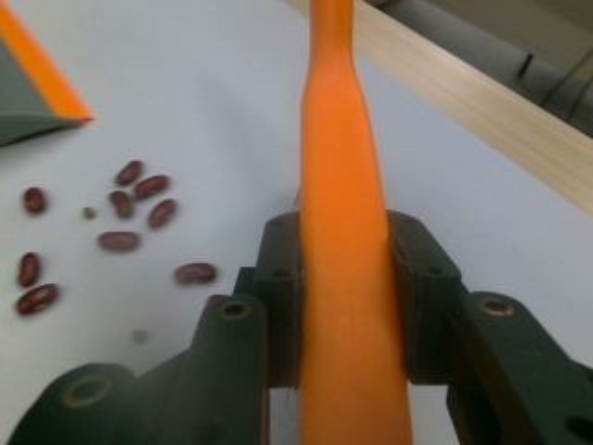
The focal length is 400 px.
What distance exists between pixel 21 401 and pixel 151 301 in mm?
50

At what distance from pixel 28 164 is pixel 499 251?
22.5 centimetres

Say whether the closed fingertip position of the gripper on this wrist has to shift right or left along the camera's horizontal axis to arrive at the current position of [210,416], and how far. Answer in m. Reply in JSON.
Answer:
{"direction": "left", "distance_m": 0.021}

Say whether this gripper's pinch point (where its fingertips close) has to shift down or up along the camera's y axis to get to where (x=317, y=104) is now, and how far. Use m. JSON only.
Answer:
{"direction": "up", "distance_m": 0.038}

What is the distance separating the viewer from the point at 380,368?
0.074m

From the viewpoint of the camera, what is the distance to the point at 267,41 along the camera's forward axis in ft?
0.910

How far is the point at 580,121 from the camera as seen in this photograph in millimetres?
1313

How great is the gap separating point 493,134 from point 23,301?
27.7cm

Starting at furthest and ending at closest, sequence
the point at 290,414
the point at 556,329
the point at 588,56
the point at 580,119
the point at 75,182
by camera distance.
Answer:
the point at 580,119, the point at 588,56, the point at 75,182, the point at 556,329, the point at 290,414

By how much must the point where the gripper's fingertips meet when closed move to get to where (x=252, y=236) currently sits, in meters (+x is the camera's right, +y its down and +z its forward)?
(-0.030, 0.000, 0.066)

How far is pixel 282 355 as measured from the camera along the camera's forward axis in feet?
0.250

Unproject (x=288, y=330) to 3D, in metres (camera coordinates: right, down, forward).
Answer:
(-0.002, 0.020, 0.075)

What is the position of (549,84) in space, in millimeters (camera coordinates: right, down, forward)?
(963, -525, 1503)

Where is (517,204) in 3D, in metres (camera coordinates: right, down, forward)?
(0.114, -0.009, 0.204)

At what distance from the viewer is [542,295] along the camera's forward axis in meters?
0.172

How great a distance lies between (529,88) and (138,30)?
159.6cm

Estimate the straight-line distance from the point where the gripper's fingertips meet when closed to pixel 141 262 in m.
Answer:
0.091

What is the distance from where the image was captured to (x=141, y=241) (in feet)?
0.562

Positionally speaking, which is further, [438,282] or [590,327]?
[590,327]

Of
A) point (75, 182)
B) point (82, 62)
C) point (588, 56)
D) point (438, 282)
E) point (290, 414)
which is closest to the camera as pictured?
point (438, 282)

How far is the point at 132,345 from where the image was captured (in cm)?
14.5

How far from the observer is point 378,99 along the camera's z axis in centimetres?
24.7

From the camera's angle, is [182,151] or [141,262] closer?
[141,262]

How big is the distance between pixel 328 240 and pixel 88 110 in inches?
7.46

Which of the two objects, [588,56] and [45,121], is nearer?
[45,121]

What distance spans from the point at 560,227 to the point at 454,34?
171.8cm

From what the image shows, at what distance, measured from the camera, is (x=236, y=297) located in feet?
0.244
